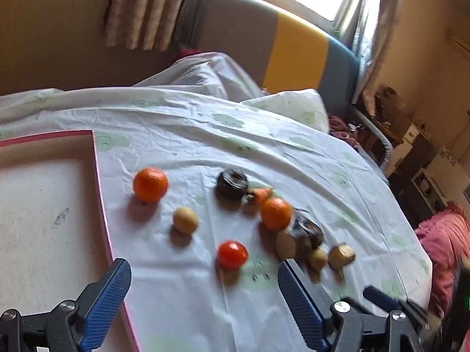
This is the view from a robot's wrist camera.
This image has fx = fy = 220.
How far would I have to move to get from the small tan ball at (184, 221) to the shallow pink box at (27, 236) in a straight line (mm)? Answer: around 164mm
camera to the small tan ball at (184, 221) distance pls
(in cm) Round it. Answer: around 22cm
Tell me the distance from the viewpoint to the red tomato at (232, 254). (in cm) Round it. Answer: around 21cm
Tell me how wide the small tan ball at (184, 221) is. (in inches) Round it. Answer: around 1in
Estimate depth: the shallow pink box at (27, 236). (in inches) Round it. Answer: around 7in
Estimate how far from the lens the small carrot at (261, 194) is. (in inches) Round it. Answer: around 11in
